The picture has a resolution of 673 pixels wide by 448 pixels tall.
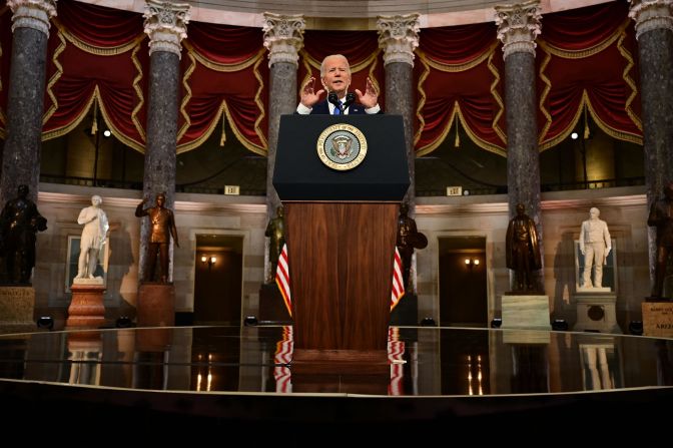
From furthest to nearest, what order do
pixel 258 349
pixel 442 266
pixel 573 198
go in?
pixel 442 266
pixel 573 198
pixel 258 349

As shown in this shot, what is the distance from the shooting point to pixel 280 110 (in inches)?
583

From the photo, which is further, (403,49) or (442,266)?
(442,266)

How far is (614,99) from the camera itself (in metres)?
14.3

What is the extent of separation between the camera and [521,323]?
455 inches

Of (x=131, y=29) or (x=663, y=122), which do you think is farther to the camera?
(x=131, y=29)

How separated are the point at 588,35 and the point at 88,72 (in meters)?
12.0

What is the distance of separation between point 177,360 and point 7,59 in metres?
12.2

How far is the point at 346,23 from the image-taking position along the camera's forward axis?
1590 cm

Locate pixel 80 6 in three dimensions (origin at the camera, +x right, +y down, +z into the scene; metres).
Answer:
(-6.06, -5.15, 14.48)

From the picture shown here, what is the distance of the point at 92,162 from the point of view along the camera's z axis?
1917 cm

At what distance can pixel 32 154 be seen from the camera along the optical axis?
1282 cm

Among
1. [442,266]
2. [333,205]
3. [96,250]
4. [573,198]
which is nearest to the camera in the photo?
[333,205]

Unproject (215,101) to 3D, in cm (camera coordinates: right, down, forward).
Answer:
(-305, -308, 1544)

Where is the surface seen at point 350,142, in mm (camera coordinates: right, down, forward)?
(75, -452, 3406)

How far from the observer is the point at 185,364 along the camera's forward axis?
3.85 m

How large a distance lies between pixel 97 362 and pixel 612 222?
1329 centimetres

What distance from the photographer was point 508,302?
1170 cm

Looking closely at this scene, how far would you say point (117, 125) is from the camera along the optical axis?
14648 millimetres

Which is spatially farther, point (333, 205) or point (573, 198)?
point (573, 198)

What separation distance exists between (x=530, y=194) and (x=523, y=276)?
276cm

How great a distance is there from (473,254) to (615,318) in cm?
658

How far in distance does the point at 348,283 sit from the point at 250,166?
16107 mm
